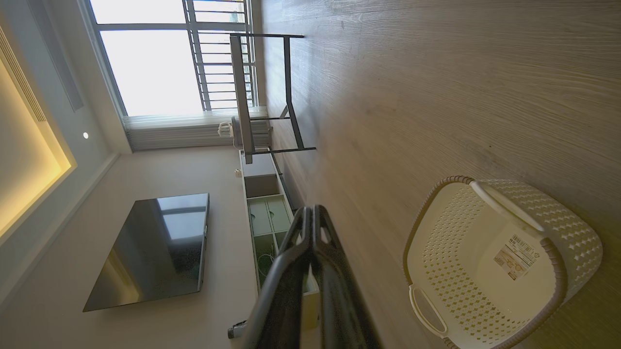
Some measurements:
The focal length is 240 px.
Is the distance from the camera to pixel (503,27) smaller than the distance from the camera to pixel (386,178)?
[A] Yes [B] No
[A]
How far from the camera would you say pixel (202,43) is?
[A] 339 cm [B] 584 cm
[A]
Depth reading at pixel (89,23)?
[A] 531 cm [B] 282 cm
[B]
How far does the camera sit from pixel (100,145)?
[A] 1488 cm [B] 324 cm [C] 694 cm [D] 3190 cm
[B]
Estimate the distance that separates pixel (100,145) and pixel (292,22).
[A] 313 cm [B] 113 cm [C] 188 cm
[A]
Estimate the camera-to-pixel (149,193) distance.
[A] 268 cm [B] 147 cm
[A]
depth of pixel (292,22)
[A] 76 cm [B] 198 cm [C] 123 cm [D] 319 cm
[B]
